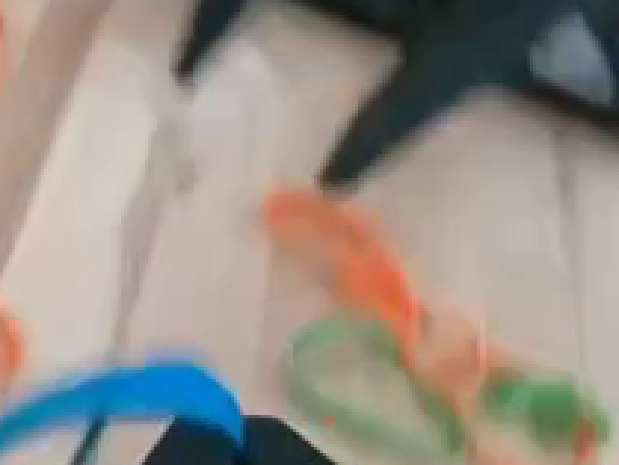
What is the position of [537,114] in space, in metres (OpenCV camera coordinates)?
(0.117, -0.061, 0.537)

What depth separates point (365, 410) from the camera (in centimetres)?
34.7

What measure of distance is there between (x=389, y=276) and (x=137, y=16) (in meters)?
0.167

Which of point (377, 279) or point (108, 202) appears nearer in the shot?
point (108, 202)

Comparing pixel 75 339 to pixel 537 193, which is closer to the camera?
pixel 75 339

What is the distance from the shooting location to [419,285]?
40.4cm

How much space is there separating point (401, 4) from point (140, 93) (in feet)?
0.549

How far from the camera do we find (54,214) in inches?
13.38

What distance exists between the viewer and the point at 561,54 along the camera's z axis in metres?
0.532

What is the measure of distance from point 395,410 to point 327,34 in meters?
0.221

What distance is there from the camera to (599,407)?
15.59 inches

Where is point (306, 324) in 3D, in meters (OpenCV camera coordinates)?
(-0.002, 0.034, 0.362)

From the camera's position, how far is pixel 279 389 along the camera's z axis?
335mm

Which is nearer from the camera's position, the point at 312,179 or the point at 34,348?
the point at 34,348

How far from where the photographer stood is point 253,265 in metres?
0.369

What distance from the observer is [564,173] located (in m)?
0.509

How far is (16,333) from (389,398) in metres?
0.138

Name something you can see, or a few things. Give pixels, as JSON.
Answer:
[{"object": "blue rubber band", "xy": [57, 442]}]
